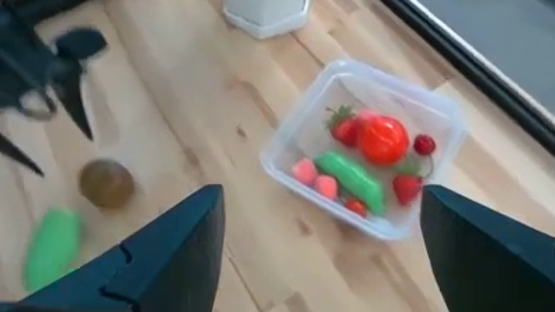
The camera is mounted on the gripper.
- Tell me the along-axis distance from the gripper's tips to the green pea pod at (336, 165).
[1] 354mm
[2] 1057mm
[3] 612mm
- [1] 354mm
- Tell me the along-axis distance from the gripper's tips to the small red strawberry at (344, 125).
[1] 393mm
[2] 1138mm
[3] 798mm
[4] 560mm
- [1] 393mm
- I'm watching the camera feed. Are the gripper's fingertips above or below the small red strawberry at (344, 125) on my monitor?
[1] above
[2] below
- [2] below
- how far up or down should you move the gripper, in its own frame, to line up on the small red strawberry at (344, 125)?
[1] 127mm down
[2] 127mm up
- [1] 127mm down
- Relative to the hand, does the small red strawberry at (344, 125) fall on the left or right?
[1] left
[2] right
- [2] right
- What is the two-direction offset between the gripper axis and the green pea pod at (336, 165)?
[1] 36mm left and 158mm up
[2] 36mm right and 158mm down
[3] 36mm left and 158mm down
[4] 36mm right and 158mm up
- [2] 36mm right and 158mm down
